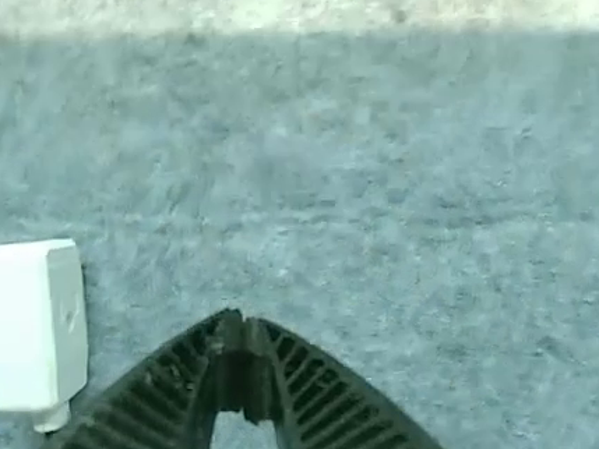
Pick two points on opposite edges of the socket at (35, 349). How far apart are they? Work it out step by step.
True size ≈ 5.8 cm
Edge pixels: (26, 243), (42, 431)
Apparent size = sqrt((42 - 26)^2 + (431 - 243)^2) = 189 px
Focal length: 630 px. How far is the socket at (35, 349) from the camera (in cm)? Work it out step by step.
Depth = focal length * true size / apparent size = 630 * 5.8 / 189 = 19.3 cm
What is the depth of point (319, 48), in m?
0.22
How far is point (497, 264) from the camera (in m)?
0.21
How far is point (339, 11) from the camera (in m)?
0.22
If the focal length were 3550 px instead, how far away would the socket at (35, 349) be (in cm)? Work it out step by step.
Depth = focal length * true size / apparent size = 3550 * 5.8 / 189 = 108.9 cm
